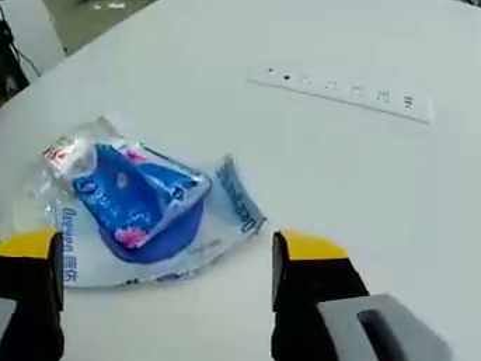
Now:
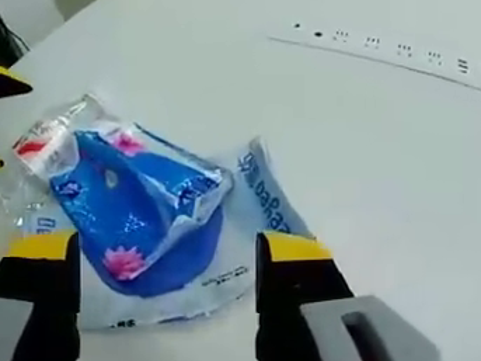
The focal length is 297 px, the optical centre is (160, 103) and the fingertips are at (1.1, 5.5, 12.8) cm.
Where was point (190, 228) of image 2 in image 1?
[179, 214]
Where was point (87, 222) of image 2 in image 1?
[103, 211]
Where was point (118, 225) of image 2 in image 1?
[126, 212]
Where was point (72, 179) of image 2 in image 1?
[90, 180]
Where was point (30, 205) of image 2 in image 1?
[55, 199]
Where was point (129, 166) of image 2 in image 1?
[137, 170]
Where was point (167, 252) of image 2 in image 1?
[162, 230]
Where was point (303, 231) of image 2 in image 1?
[260, 217]
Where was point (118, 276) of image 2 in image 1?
[127, 246]
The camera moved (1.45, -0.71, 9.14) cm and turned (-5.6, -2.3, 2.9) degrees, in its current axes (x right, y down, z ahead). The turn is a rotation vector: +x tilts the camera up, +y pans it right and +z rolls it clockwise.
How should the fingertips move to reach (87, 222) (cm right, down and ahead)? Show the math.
Same point in image 1: (103, 211)
Lens distortion: large, but it has little effect on this depth
With the camera's turn undone = (103, 211) rotated by (5.6, 2.3, -2.9) degrees = (121, 181)
Parallax in y = 181 - 222 = -41 px
Pixels from centre = 181 - 103 = 78 px
Depth = (focal length * move down - pixels from centre * move ahead) / parallax = (297 * (-0.71) - 78 * 9.14) / (-41) = (-210.87 - 712.92) / (-41) = -923.79 / (-41) = 22.5 cm
Right of the camera ≈ -6.0 cm
Down from the camera ≈ 9.8 cm
Offset = (right, down, depth) - fingertips = (-6.0, 9.8, 22.5) - (1.1, 5.5, 12.8) = (-7.1, 4.3, 9.7) cm
Would closing now pinch that exact spot? no
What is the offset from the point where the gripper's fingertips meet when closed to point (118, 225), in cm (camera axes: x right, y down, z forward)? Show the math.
Same point in image 1: (126, 212)
Lens distortion: small
With the camera's turn undone = (126, 212) rotated by (5.6, 2.3, -2.9) degrees = (144, 181)
Parallax in y = 181 - 225 = -44 px
Pixels from centre = 181 - 103 = 78 px
Depth = (focal length * move down - pixels from centre * move ahead) / parallax = (297 * (-0.71) - 78 * 9.14) / (-44) = (-210.87 - 712.92) / (-44) = -923.79 / (-44) = 21.0 cm
Right of the camera ≈ -3.2 cm
Down from the camera ≈ 9.3 cm
Offset = (right, down, depth) - fingertips = (-3.2, 9.3, 21.0) - (1.1, 5.5, 12.8) = (-4.3, 3.8, 8.2) cm
Would closing now pinch that exact spot? no
